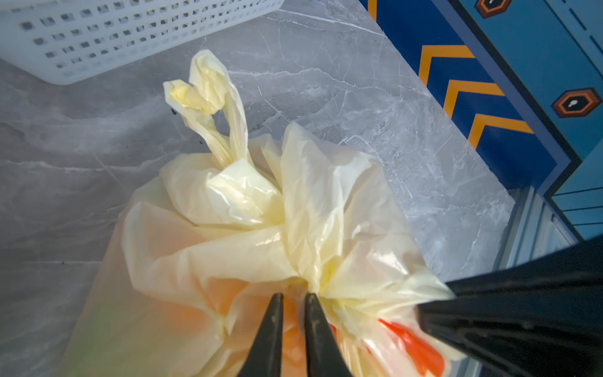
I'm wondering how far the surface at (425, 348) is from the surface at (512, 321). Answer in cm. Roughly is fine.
4 centimeters
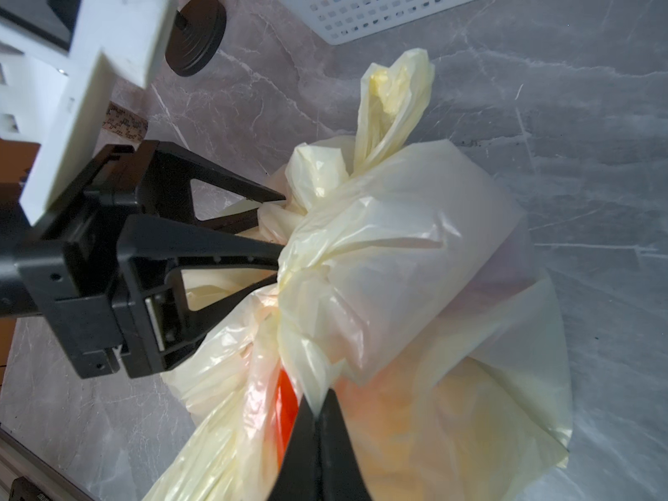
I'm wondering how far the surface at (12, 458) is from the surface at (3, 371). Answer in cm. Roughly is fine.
20 centimeters
